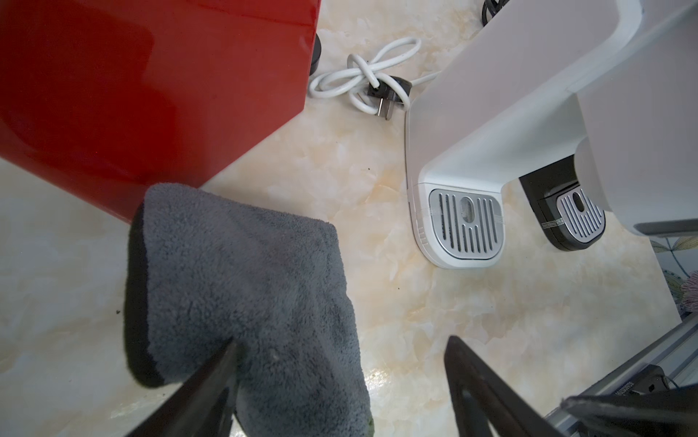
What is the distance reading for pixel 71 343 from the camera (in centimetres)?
16.4

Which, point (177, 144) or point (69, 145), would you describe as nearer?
point (69, 145)

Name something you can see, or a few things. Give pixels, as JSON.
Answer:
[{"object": "folded grey cloth", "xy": [242, 271]}]

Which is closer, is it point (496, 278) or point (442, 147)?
point (442, 147)

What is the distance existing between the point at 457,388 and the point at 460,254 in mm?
188

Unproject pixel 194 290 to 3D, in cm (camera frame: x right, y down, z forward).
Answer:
(-5.9, 2.8, 9.5)

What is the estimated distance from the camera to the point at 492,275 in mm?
297

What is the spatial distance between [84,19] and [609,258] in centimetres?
60.4

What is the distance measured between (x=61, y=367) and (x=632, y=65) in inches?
15.03

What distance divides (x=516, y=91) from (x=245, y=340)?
0.745 ft

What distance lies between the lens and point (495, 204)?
0.289m

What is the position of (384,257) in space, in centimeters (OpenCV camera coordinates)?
(4.0, 4.2, 25.2)

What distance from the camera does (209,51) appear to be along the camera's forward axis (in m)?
0.123

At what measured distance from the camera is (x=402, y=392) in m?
0.229

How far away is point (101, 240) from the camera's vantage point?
0.592 feet

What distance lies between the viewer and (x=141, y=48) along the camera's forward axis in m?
0.099

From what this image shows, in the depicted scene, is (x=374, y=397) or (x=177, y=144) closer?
(x=177, y=144)

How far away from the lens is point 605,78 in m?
0.142
